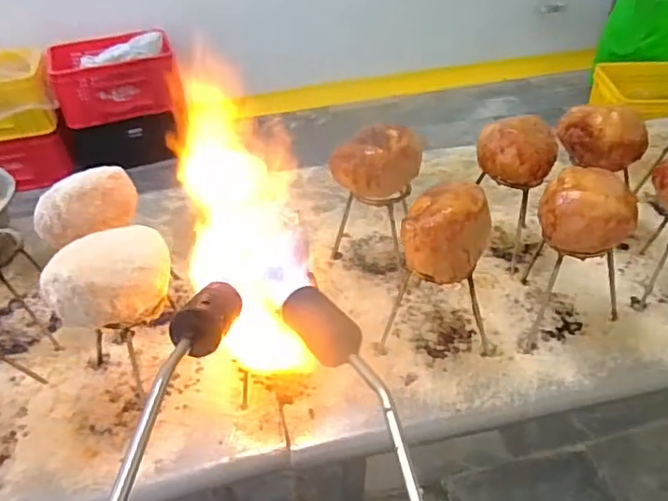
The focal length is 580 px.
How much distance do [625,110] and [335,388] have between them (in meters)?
0.644

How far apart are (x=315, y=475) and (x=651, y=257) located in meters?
0.982

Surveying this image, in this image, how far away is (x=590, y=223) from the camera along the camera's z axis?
0.723 metres

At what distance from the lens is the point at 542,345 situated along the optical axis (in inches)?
33.34

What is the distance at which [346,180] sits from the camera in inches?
34.41

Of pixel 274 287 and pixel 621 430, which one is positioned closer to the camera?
pixel 274 287

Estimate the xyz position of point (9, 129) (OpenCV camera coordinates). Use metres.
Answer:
(-1.426, -0.533, 2.584)

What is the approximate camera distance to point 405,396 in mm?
771

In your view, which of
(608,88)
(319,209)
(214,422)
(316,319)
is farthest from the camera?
(608,88)

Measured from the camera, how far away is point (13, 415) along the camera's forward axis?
0.810 m

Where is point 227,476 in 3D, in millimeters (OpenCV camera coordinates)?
(-131, 279, 718)

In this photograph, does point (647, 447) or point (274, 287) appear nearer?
point (274, 287)

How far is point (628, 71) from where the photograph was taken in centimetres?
239.1

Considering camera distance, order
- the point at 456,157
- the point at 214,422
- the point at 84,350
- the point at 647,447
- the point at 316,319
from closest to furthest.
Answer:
the point at 316,319
the point at 214,422
the point at 84,350
the point at 456,157
the point at 647,447

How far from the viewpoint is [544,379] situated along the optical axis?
0.783 metres

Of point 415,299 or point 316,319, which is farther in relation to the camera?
point 415,299

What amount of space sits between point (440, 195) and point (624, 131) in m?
0.389

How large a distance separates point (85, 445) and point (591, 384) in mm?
681

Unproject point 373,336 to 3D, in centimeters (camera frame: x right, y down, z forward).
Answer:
(5.8, 12.8, 85.3)

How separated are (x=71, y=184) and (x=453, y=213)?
0.512 meters

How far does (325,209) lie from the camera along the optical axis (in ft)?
3.812

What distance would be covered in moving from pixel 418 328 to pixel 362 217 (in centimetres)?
32.7

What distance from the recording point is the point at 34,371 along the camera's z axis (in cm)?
86.3
